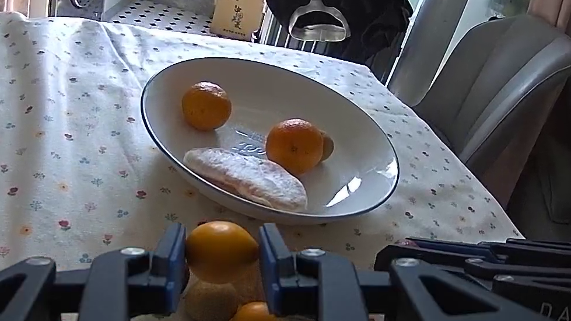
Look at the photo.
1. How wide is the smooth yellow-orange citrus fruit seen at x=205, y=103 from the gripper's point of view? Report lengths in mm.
Somewhere near 39 mm.
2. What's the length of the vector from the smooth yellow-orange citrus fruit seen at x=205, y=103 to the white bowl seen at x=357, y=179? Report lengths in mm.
About 137 mm apart.
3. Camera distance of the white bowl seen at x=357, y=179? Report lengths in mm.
It's about 337 mm away.
